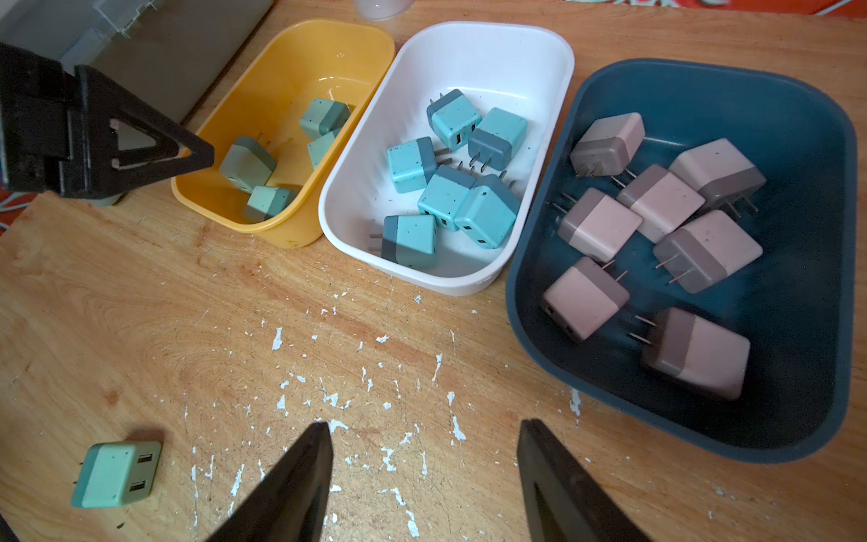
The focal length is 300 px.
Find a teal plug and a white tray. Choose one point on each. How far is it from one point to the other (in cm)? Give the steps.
Teal plug: pixel (453, 115), depth ~ 30.4 cm
White tray: pixel (510, 64), depth ~ 29.8 cm
Gap across the image ~ 7.1 cm
Depth gap = 30.4 - 29.8 = 0.6 cm
Total distance = sqrt(gap across the image**2 + depth gap**2) = sqrt(7.1**2 + 0.6**2) = 7.1 cm
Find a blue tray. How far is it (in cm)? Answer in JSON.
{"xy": [784, 301], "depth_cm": 18.3}
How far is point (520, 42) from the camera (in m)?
0.279
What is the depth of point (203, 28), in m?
0.421
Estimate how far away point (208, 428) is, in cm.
26.4
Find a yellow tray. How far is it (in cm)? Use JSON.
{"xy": [323, 59], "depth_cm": 38.6}
